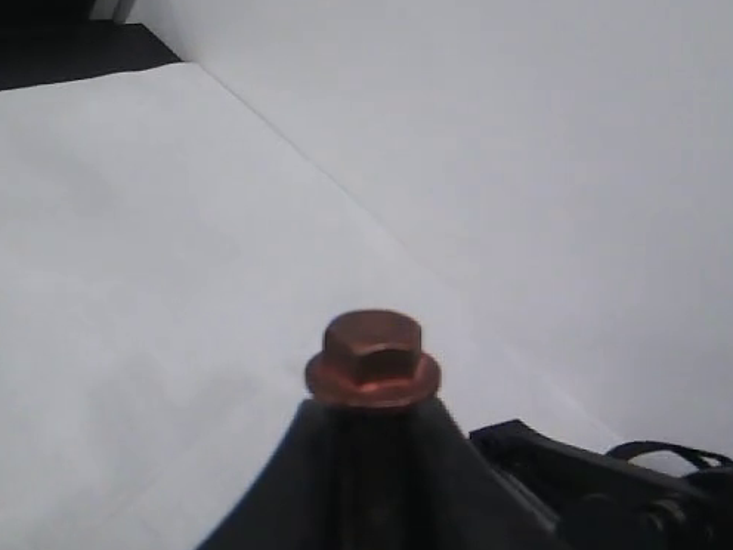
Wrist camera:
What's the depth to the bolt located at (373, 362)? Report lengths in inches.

About 4.0 in from the camera.

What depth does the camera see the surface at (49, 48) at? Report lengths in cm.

Somewhere near 62.8 cm.

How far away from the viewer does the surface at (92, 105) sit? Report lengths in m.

The camera is 0.600 m from the surface at (92, 105).

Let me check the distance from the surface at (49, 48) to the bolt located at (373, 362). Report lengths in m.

They're about 0.628 m apart.

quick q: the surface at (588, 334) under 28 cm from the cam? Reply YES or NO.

NO

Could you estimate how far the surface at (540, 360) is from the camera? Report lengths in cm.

65.4 cm or so.

